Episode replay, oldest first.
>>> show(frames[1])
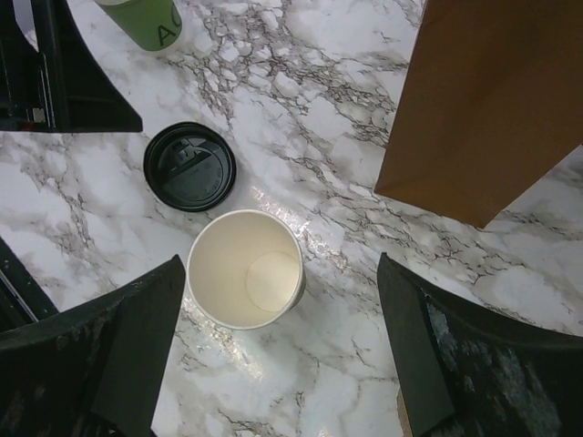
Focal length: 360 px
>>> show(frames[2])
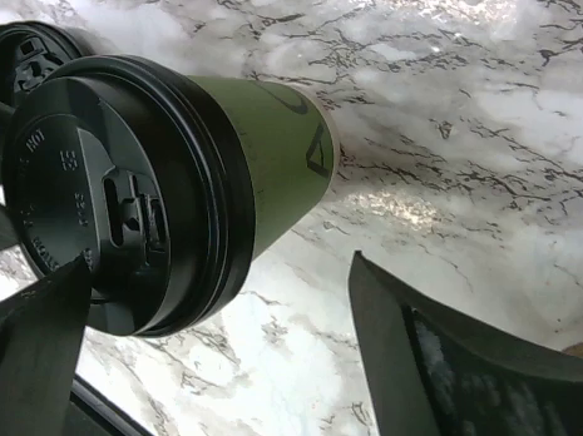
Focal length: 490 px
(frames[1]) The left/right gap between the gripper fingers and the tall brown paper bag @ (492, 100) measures 12.3 centimeters to the right.
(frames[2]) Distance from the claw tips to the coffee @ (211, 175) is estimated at 3.5 centimeters.
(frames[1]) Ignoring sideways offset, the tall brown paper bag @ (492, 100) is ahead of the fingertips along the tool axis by 10.5 centimeters.
